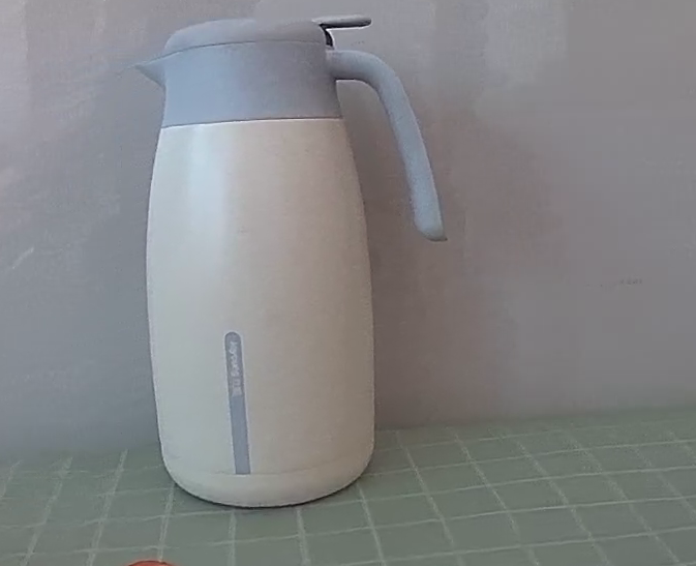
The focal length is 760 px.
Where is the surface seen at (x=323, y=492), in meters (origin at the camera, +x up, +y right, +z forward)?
(-0.114, -0.014, 0.410)

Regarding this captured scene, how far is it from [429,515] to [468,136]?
10.11 inches

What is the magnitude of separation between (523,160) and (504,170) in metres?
0.016

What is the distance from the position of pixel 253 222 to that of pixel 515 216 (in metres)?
0.214

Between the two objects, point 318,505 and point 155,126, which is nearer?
point 318,505

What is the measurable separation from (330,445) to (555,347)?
21.1 centimetres

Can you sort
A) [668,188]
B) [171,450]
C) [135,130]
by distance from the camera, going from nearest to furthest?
1. [171,450]
2. [135,130]
3. [668,188]

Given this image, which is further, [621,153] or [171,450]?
[621,153]

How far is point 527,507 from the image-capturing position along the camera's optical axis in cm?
39.6

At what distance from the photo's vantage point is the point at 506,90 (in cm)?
51.1

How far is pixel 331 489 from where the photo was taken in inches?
16.29

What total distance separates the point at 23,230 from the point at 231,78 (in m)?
0.205

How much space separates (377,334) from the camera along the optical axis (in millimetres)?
526

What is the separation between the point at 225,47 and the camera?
377 mm

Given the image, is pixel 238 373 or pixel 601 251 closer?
pixel 238 373

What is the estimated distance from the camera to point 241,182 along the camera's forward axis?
1.256ft

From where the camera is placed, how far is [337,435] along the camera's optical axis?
1.357ft

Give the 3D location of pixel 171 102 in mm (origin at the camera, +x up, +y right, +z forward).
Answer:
(99, -93, 400)

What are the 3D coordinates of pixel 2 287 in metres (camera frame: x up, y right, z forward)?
(0.006, -0.237, 0.496)

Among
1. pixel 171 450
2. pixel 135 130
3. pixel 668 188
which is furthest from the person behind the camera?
pixel 668 188

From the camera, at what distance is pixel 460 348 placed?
534mm

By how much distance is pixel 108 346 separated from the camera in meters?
0.510

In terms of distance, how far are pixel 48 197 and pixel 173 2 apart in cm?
15.3
